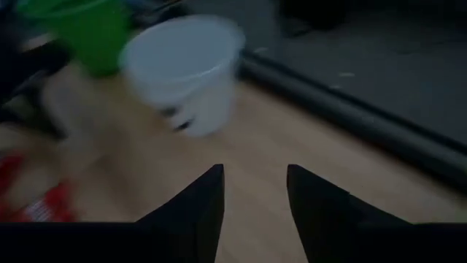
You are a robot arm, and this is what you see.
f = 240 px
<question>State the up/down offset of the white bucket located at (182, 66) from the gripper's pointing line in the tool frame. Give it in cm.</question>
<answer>Up: 2.4cm</answer>
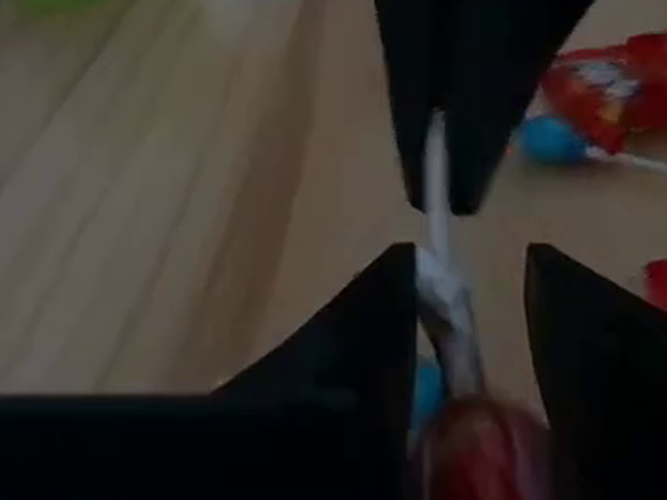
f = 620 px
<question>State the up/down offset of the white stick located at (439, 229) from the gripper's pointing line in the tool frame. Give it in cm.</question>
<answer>Up: 0.7cm</answer>
